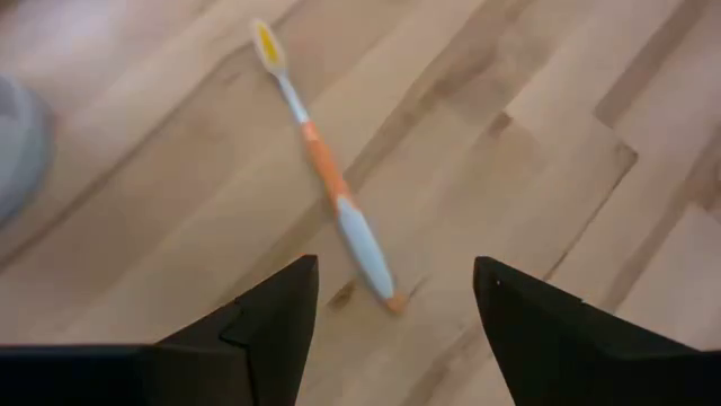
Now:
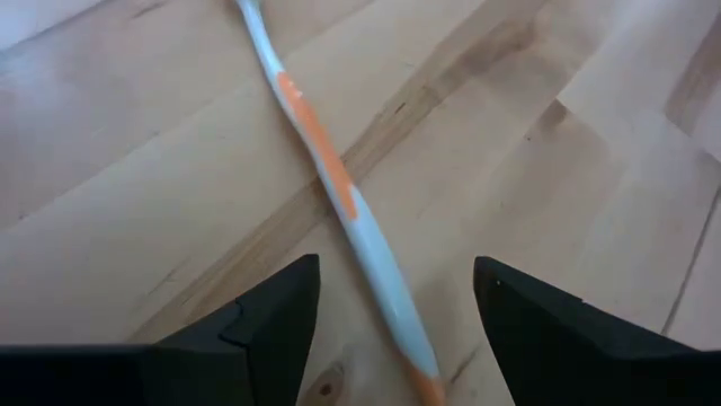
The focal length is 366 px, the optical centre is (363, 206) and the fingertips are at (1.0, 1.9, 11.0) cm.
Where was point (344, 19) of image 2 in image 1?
[348, 70]
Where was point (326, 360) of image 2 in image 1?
[342, 283]
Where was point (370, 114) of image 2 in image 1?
[365, 139]
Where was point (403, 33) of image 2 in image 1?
[391, 73]
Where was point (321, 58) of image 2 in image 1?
[332, 103]
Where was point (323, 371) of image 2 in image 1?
[341, 288]
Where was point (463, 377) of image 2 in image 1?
[417, 292]
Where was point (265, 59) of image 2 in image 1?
[295, 112]
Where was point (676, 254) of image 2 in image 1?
[578, 217]
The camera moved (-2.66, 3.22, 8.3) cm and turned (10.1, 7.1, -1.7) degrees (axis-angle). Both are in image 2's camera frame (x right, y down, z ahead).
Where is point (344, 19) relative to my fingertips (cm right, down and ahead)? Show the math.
Match in image 1: (348, 70)
Lens distortion: small
With the camera's turn undone = (348, 70) rotated by (-10.1, -7.1, 1.7) degrees = (307, 137)
Parallax in y = 137 − 19 = 118 px
Pixels from centre = 137 − 206 = -69 px
Depth = (focal length × move down − pixels from centre × move ahead) ÷ parallax = (366 × 3.22 − (-69) × 8.3) ÷ 118 = (1178.52 − (-572.7)) ÷ 118 = 1751.22 ÷ 118 = 14.8 cm
Right of the camera = (x − centre x) × depth ÷ focal length = (344 − 363) × 14.8 ÷ 366 = -0.8 cm
Down from the camera = (y − centre y) × depth ÷ focal length = (19 − 206) × 14.8 ÷ 366 = -7.6 cm
From the fingertips = (right, down, depth) − fingertips = (-0.8, -7.6, 14.8) − (1.0, 1.9, 11.0) = (-1.8, -9.5, 3.8) cm
Between the fingers? no
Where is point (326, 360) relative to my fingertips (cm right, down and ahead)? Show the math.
Match in image 1: (342, 283)
Lens distortion: small
With the camera's turn undone = (342, 283) rotated by (-10.1, -7.1, 1.7) degrees = (290, 354)
Parallax in x = 290 − 326 = -36 px
Pixels from centre = 290 − 363 = -73 px
Depth = (focal length × move right − pixels from centre × move ahead) ÷ parallax = (366 × (-2.66) − (-73) × 8.3) ÷ (-36) = (-973.56 − (-605.9)) ÷ (-36) = -367.66 ÷ (-36) = 10.2 cm
Right of the camera = (x − centre x) × depth ÷ focal length = (326 − 363) × 10.2 ÷ 366 = -1.0 cm
Down from the camera = (y − centre y) × depth ÷ focal length = (360 − 206) × 10.2 ÷ 366 = 4.3 cm
From the fingertips = (right, down, depth) − fingertips = (-1.0, 4.3, 10.2) − (1.0, 1.9, 11.0) = (-2.0, 2.4, -0.8) cm
Between the fingers? no
